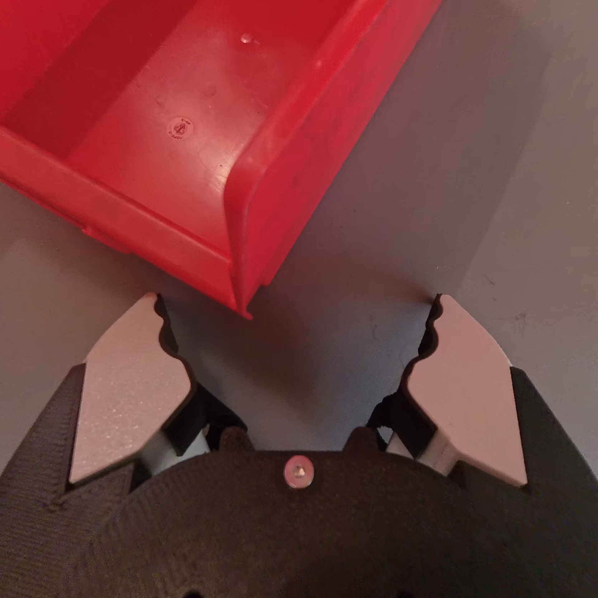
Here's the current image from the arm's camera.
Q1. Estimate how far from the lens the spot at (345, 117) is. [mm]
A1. 87 mm

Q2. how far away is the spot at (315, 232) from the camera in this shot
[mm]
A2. 140 mm

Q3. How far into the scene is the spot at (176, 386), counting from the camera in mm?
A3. 71 mm

